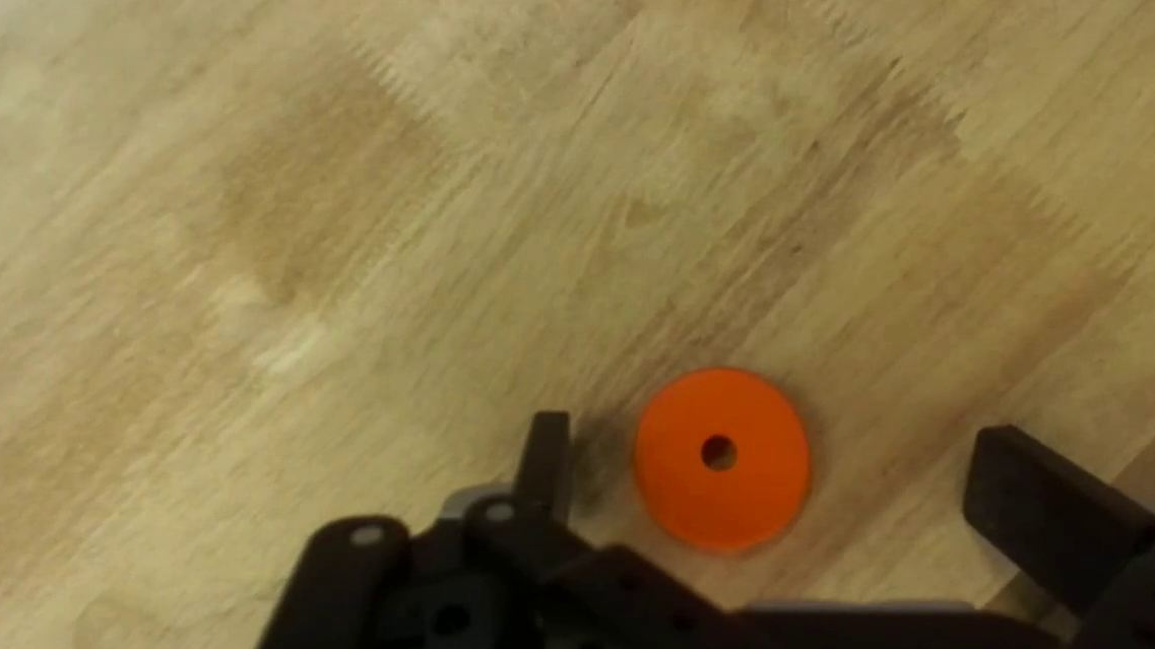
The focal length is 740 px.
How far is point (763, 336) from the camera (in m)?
0.165
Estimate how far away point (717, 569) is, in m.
0.160
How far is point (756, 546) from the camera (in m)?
0.160
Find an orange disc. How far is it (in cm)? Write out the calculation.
Location: (721, 502)
Endpoints: (709, 367), (733, 551)
Size in pixels = √((733 - 709)² + (551 - 367)²) = 186 px
Physical size ≈ 3.8 cm
Distance = focal length × physical size / size in pixels = 740 × 3.8 / 186 = 15.1 cm
